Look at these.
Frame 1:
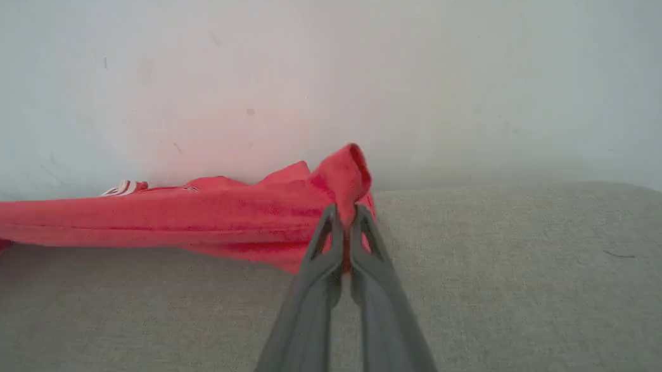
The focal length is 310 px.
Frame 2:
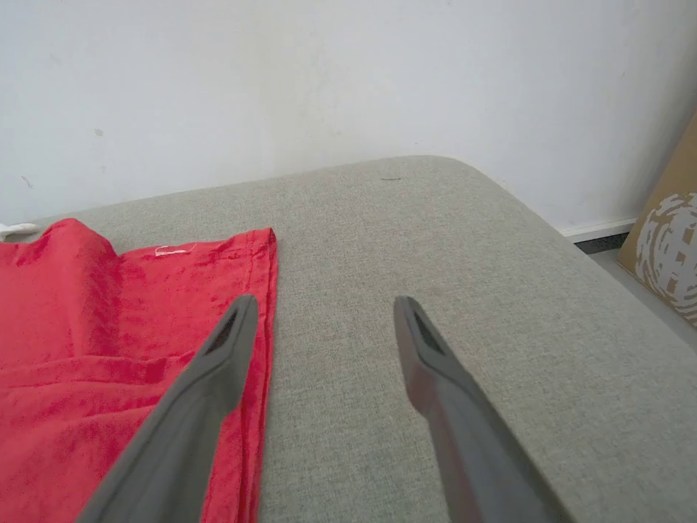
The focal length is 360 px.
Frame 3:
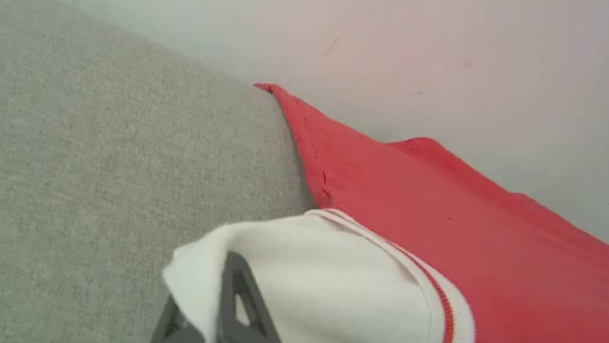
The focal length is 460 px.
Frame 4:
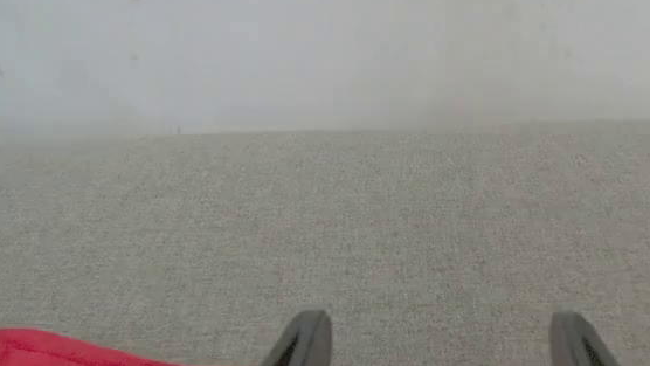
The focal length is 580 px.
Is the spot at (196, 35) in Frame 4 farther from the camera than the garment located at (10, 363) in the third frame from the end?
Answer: yes
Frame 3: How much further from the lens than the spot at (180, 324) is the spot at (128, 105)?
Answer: ~161 millimetres
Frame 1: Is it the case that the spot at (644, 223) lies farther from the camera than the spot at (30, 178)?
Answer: no
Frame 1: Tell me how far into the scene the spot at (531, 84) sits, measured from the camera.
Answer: ~303 millimetres
